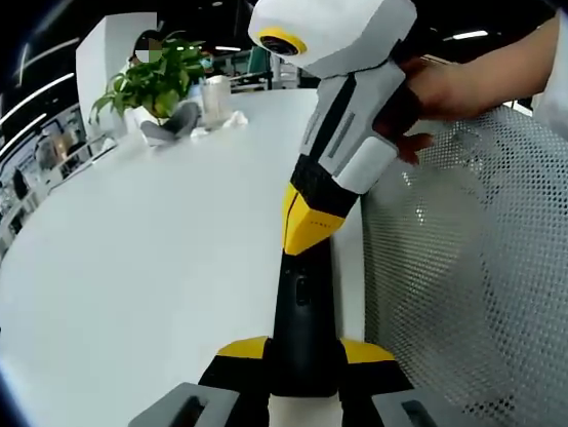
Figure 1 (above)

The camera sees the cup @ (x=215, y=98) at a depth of 49.7 cm.
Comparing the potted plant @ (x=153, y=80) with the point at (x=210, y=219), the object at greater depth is the potted plant @ (x=153, y=80).
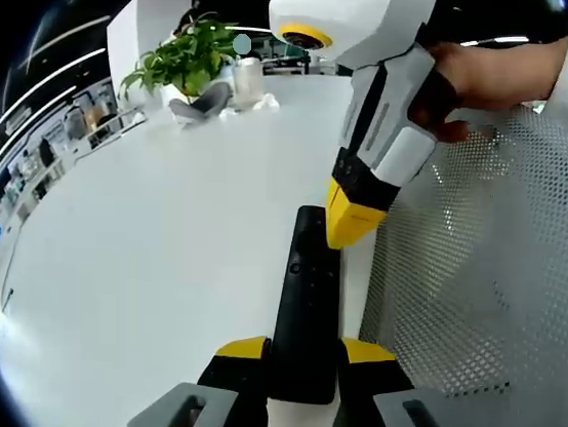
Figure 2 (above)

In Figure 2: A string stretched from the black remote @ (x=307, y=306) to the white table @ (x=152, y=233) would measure 18.4 cm.
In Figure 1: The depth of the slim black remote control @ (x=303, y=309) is 12.4 cm.
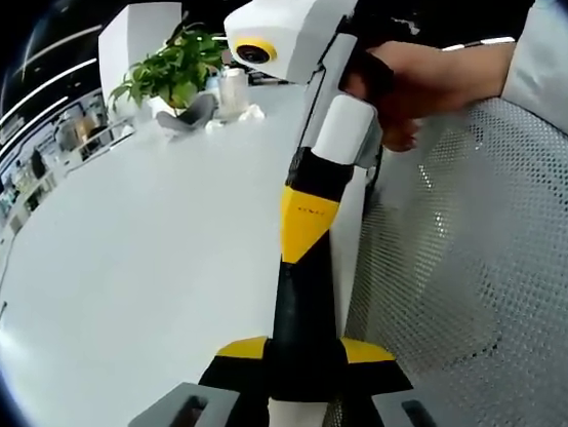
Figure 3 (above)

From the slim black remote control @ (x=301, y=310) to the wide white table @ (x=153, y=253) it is 16.5 cm.
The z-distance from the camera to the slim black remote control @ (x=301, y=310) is 11.6 cm.
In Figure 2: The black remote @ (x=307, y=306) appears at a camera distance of 12.7 cm.
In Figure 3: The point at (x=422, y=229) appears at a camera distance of 14.2 cm.
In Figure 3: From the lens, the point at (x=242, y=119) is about 52.4 cm away.
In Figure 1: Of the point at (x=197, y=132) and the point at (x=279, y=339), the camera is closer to the point at (x=279, y=339).
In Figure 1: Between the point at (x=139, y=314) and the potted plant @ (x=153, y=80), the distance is 57.2 cm.
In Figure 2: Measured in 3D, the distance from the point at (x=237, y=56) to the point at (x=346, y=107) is 34.4 cm.
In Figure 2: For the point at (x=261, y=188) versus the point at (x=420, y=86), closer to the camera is the point at (x=420, y=86).
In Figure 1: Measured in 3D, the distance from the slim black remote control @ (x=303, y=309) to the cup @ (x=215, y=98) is 55.8 cm.
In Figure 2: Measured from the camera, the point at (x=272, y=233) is 19.0 cm away.
